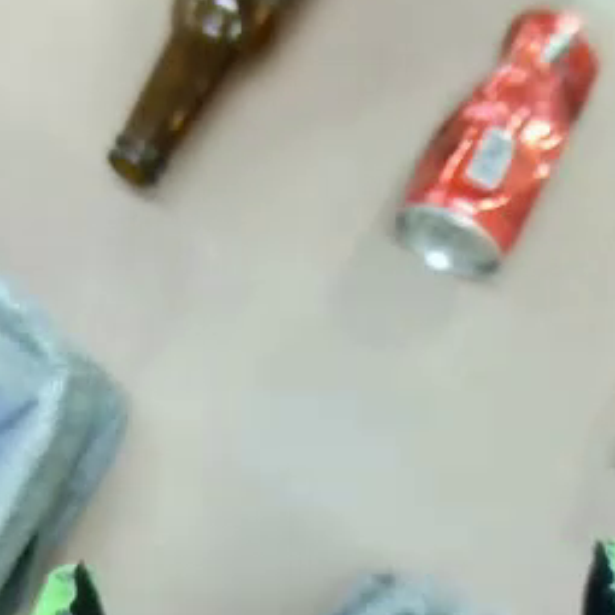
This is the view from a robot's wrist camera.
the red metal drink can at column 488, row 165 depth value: 36.0 centimetres.
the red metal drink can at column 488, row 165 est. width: 5.0 centimetres.
